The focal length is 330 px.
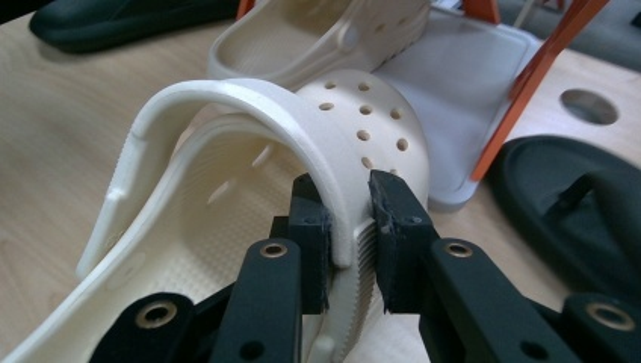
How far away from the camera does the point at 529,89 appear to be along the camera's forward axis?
21.2cm

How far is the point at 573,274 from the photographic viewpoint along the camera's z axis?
0.197 meters

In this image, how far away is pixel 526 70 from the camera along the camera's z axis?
0.847 ft

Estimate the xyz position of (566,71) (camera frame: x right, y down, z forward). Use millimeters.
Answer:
(254, -113, 336)

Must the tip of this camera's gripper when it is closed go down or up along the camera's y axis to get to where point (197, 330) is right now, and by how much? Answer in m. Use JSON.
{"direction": "down", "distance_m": 0.020}

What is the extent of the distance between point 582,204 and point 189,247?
25.1cm

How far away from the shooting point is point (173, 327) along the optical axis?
0.053 m

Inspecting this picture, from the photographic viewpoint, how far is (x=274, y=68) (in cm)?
26.1

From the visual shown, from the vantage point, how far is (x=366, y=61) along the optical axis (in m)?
0.282

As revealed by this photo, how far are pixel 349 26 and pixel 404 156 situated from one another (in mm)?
124

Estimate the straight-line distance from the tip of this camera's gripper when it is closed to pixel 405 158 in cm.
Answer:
6.5

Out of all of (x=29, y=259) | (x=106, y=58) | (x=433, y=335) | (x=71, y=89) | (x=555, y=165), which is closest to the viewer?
(x=433, y=335)

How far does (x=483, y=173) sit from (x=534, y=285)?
79mm

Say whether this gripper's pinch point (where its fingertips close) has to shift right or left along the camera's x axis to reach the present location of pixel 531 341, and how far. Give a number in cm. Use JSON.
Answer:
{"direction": "right", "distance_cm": 2.2}

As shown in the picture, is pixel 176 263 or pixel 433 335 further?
pixel 176 263

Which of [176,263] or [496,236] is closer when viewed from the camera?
[176,263]

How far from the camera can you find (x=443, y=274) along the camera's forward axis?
6.4 centimetres

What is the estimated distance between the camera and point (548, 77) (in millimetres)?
330

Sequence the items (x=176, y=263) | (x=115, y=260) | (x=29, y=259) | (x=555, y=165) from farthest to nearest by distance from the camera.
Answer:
(x=555, y=165) → (x=29, y=259) → (x=176, y=263) → (x=115, y=260)

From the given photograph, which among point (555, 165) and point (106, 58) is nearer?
point (555, 165)

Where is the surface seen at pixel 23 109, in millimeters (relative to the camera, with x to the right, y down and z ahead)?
(-258, -62, 284)

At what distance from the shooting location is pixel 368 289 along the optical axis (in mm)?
91

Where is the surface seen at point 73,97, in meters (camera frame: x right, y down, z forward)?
(-0.222, -0.075, 0.294)

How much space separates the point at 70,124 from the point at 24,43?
14.8cm

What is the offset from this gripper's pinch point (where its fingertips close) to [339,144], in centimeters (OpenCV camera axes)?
(-0.3, -1.7, -1.6)

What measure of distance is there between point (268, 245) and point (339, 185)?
25 millimetres

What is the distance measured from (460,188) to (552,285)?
0.082 metres
